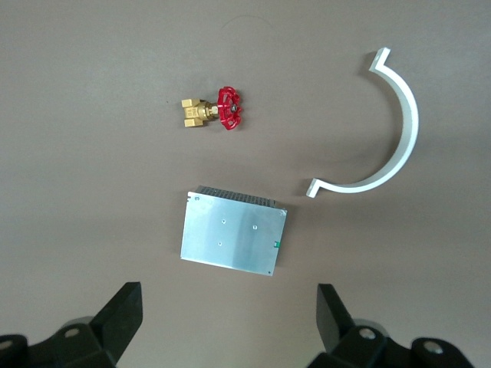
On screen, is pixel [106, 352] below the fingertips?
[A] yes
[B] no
[A] yes
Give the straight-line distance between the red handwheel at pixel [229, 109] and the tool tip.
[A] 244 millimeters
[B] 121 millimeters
[A] 244 millimeters
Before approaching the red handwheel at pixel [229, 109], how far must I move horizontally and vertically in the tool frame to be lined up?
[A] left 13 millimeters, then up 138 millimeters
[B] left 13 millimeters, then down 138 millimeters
[A] left 13 millimeters, then up 138 millimeters
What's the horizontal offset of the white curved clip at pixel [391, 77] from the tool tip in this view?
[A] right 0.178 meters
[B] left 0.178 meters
[A] right 0.178 meters
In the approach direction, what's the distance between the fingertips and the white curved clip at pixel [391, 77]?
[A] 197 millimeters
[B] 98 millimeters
[A] 197 millimeters
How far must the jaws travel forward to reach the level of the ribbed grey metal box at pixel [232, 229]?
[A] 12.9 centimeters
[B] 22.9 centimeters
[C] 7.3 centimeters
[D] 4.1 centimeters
[B] 22.9 centimeters
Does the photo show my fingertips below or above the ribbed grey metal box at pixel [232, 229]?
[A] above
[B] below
[B] below
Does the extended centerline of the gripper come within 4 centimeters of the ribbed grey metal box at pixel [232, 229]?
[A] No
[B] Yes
[B] Yes
